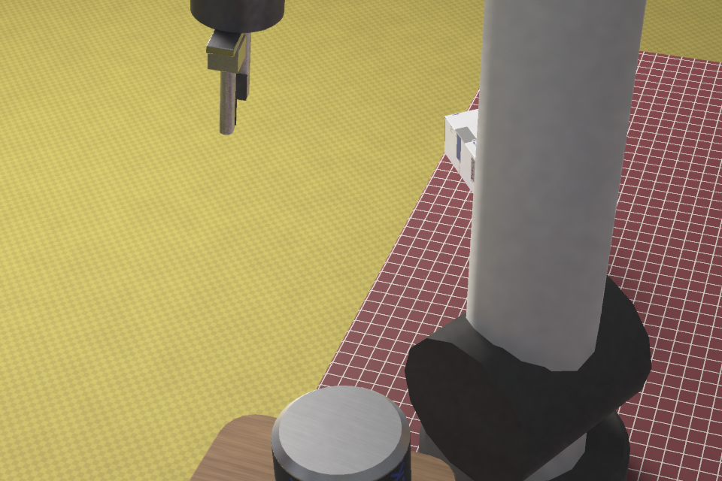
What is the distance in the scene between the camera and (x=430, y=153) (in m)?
2.860

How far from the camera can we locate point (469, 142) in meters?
1.146

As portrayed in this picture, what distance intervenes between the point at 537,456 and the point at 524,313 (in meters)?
0.090

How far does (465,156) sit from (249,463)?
1.445 feet

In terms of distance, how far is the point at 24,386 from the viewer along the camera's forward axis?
234.6cm

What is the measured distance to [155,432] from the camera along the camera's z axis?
2249mm

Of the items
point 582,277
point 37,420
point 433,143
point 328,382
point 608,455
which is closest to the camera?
point 582,277

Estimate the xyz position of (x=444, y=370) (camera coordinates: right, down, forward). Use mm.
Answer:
(50, 78, 814)

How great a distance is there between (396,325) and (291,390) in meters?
1.312

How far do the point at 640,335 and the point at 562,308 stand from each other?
9.2 centimetres

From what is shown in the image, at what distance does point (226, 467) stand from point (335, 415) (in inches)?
6.38

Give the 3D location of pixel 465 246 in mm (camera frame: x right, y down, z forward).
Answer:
(84, 5, 1099)

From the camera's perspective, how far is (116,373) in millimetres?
2365

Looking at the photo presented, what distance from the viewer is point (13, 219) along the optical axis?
272.7 cm

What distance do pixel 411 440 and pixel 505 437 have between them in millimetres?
148

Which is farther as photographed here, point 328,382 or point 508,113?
point 328,382

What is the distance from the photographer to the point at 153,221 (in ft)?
8.881

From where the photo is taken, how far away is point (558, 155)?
2.276 feet

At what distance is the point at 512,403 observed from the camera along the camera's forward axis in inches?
30.54

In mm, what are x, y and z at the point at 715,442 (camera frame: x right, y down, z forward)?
(240, 137, 922)

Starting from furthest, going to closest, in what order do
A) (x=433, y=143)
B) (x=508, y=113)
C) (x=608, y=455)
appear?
(x=433, y=143) → (x=608, y=455) → (x=508, y=113)

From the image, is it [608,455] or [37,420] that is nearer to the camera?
[608,455]
